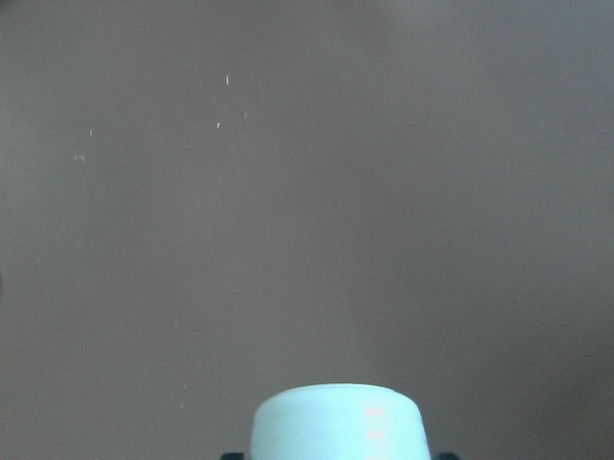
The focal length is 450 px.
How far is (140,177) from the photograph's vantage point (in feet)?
1.502

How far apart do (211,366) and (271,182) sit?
18.8 centimetres

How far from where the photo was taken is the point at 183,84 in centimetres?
47.1

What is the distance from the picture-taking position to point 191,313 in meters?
0.428

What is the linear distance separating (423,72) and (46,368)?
47.2 cm

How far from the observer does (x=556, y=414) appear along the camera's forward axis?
39.9 cm

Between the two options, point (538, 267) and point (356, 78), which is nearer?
point (538, 267)

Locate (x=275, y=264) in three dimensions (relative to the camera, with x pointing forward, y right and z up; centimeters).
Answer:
(43.9, -3.1, -3.1)

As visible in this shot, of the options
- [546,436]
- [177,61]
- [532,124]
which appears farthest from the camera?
[177,61]

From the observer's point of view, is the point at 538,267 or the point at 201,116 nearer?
the point at 538,267

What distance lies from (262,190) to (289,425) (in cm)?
33.0

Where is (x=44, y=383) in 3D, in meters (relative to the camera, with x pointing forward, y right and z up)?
(0.424, -0.251, -0.144)

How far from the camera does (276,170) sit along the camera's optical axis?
45.2 cm

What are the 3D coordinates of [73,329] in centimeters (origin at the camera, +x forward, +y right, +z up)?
(43.1, -22.7, -9.4)

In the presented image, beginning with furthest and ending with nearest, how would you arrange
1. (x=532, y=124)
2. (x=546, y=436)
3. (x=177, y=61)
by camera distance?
1. (x=177, y=61)
2. (x=532, y=124)
3. (x=546, y=436)

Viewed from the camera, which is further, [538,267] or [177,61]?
[177,61]

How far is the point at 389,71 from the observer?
0.468 m

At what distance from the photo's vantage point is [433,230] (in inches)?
17.15

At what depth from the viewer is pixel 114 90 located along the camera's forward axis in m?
0.475

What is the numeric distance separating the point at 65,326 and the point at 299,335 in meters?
0.228

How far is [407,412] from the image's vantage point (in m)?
0.152

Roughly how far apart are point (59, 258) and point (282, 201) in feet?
0.757

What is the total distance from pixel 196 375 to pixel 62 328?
5.49 inches
